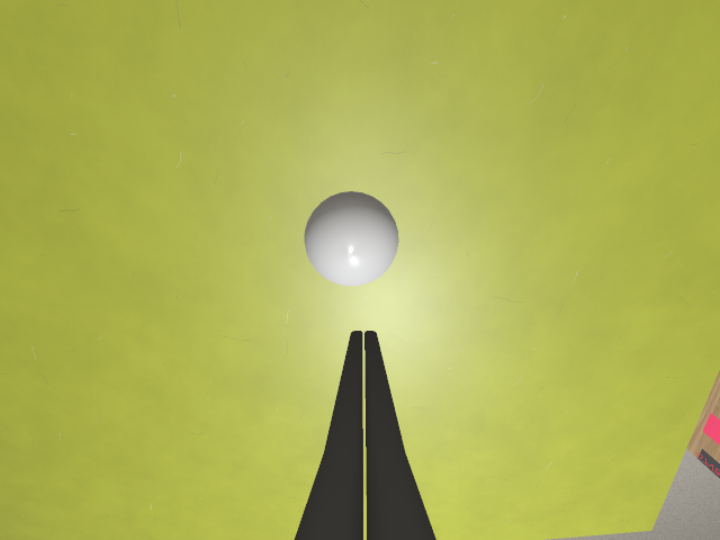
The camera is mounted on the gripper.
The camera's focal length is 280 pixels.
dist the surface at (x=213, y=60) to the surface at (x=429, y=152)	16.0 cm
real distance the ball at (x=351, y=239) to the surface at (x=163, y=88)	17.1 cm
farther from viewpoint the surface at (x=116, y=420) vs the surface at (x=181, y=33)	the surface at (x=116, y=420)
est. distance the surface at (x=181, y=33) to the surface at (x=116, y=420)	38.7 cm
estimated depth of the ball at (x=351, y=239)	16.7 cm
